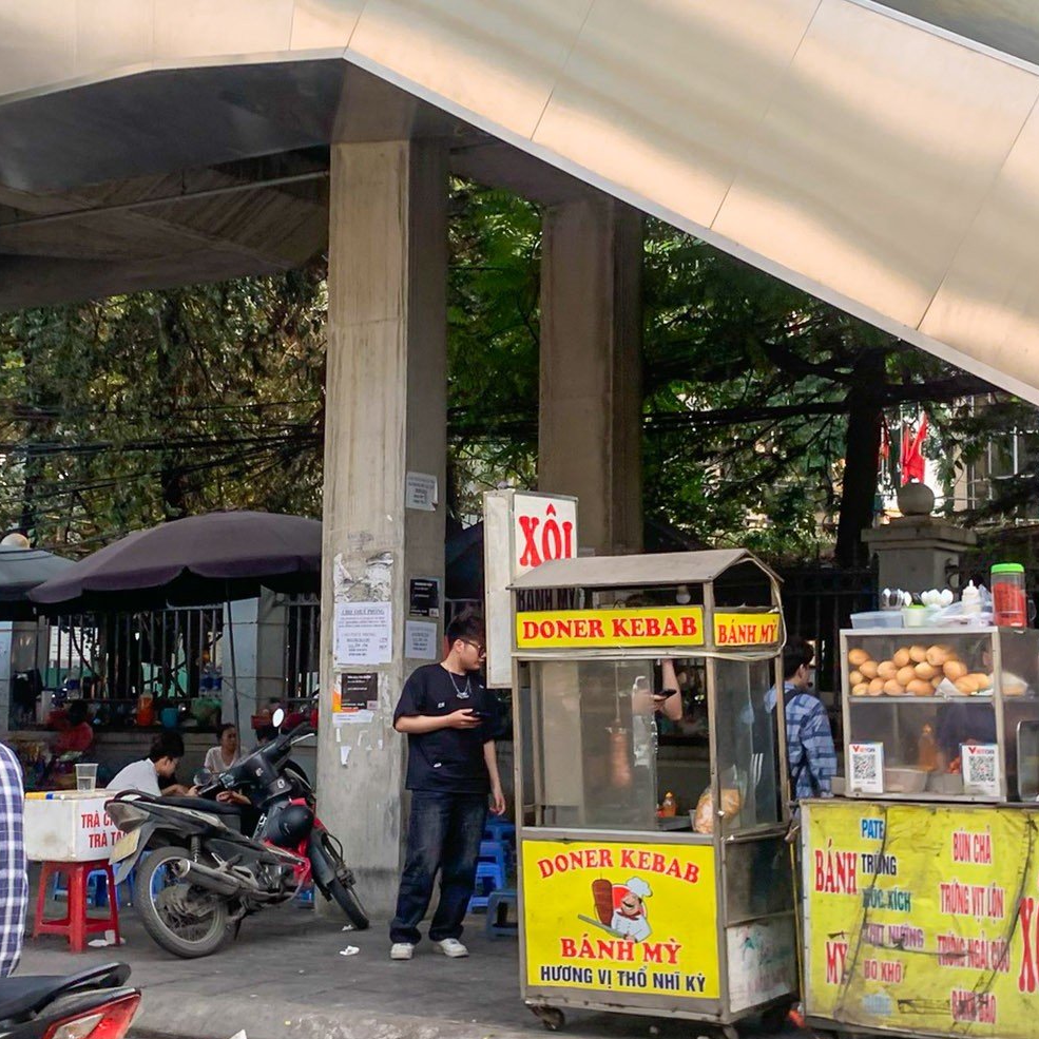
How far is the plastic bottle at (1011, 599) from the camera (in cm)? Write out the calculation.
Edges: (1006, 562), (1011, 628)
Real size: about 26.4 cm
Size in pixels = sqrt((1011 - 1006)^2 + (628 - 562)^2) = 66 px
Focal length: about 1770 px
Distance from the camera = focal length * real size / size in pixels = 1770 * 26.4 / 66 = 708.0 cm
